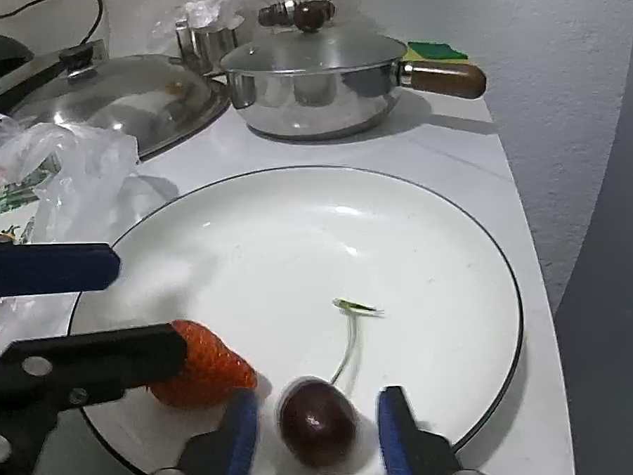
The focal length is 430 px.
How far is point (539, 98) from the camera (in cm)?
55.3
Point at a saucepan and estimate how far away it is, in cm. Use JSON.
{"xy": [328, 83], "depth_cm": 30.0}
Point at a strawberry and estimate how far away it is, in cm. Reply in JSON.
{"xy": [211, 372], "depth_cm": 14.2}
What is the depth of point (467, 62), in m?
0.477
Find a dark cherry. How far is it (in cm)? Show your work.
Location: (316, 419)
Edges: (285, 392), (347, 453)
Size in pixels = √((347 - 285)² + (453 - 392)²) = 87 px
True size ≈ 2.5 cm
Depth = focal length × true size / size in pixels = 430 × 2.5 / 87 = 12.4 cm
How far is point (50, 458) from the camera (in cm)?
14.9
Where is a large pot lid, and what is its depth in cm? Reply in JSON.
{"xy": [148, 95], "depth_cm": 37.8}
